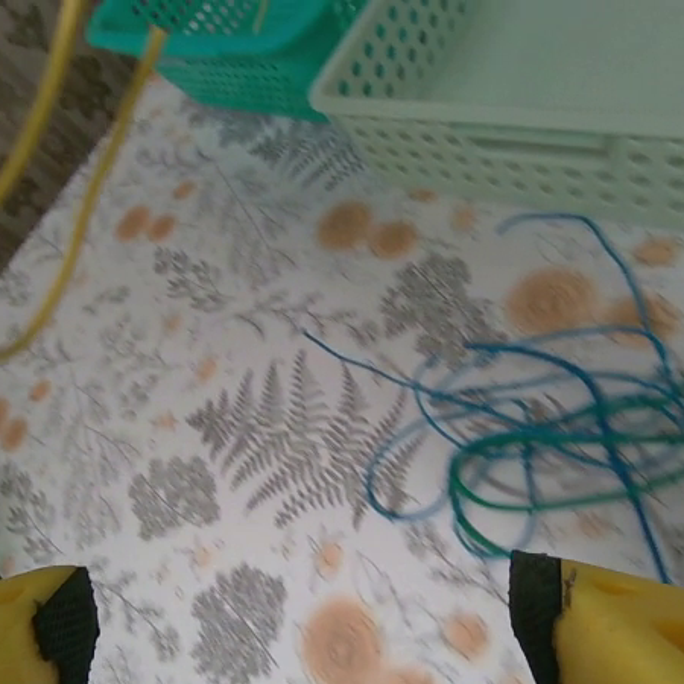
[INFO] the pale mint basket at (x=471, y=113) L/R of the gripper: Right
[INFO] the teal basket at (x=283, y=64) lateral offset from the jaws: Left 0.8 cm
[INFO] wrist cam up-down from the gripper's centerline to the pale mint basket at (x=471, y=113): Up 6.2 cm
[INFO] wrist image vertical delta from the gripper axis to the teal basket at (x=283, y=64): Up 8.5 cm
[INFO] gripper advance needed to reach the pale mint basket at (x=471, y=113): 21.9 cm
